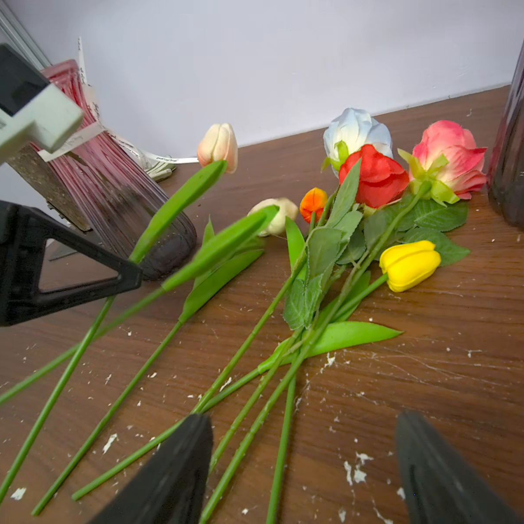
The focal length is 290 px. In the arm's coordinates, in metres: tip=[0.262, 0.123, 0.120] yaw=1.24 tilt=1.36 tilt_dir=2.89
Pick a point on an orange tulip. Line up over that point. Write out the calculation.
Orange tulip: pixel (313, 202)
Going straight down, the gripper lands at: (363, 515)
Error right in the picture ≈ 0.002 m
Error up in the picture ≈ 0.247 m
Picture right, in the arm's axes = (cos(yaw), sin(yaw)) = (cos(1.24), sin(1.24)) = (0.325, 0.946)
Picture up, in the arm's axes = (-sin(yaw), cos(yaw)) = (-0.946, 0.325)
Move = error right × picture right + error up × picture up = 0.002 × (0.325, 0.946) + 0.247 × (-0.946, 0.325) = (-0.233, 0.082) m
Target = tip + move = (0.262, 0.123) + (-0.233, 0.082) = (0.029, 0.205) m
Length of the move = √((-0.233)² + 0.082²) = 0.247 m
Already lined up (within 0.02 m)? 0.247 ≥ 0.02, so no
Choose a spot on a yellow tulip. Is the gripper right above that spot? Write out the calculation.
Yellow tulip: pixel (409, 263)
Going straight down, the gripper lands at: (363, 515)
Error right in the picture ≈ 0.068 m
Error up in the picture ≈ 0.133 m
Picture right, in the arm's axes = (cos(yaw), sin(yaw)) = (cos(1.24), sin(1.24)) = (0.325, 0.946)
Picture up, in the arm's axes = (-sin(yaw), cos(yaw)) = (-0.946, 0.325)
Move = error right × picture right + error up × picture up = 0.068 × (0.325, 0.946) + 0.133 × (-0.946, 0.325) = (-0.104, 0.108) m
Target = tip + move = (0.262, 0.123) + (-0.104, 0.108) = (0.158, 0.231) m
Length of the move = √((-0.104)² + 0.108²) = 0.150 m
Lined up (within 0.02 m)? 0.150 ≥ 0.02, so no
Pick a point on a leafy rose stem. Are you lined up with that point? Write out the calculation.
Leafy rose stem: pixel (316, 332)
Going straight down, the gripper lands at: (363, 515)
Error right in the picture ≈ -0.012 m
Error up in the picture ≈ 0.104 m
Picture right, in the arm's axes = (cos(yaw), sin(yaw)) = (cos(1.24), sin(1.24)) = (0.325, 0.946)
Picture up, in the arm's axes = (-sin(yaw), cos(yaw)) = (-0.946, 0.325)
Move = error right × picture right + error up × picture up = -0.012 × (0.325, 0.946) + 0.104 × (-0.946, 0.325) = (-0.102, 0.022) m
Target = tip + move = (0.262, 0.123) + (-0.102, 0.022) = (0.160, 0.145) m
Length of the move = √((-0.102)² + 0.022²) = 0.104 m
Lined up (within 0.02 m)? 0.104 ≥ 0.02, so no
